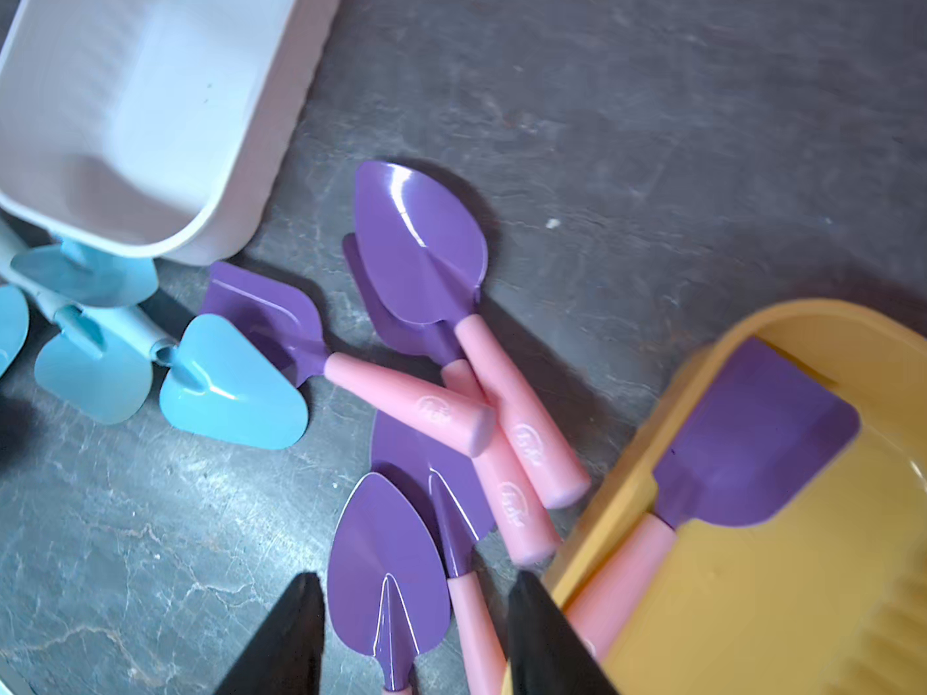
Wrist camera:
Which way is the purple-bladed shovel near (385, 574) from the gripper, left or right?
left
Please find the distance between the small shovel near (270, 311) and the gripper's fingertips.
23 centimetres
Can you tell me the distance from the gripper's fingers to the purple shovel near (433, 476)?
18 centimetres
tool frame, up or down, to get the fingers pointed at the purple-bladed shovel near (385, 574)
down
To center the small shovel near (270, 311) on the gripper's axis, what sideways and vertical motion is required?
9 centimetres left and 2 centimetres down
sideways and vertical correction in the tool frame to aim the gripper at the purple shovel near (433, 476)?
1 centimetre to the right, then 10 centimetres down
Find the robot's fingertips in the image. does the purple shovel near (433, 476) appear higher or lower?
higher
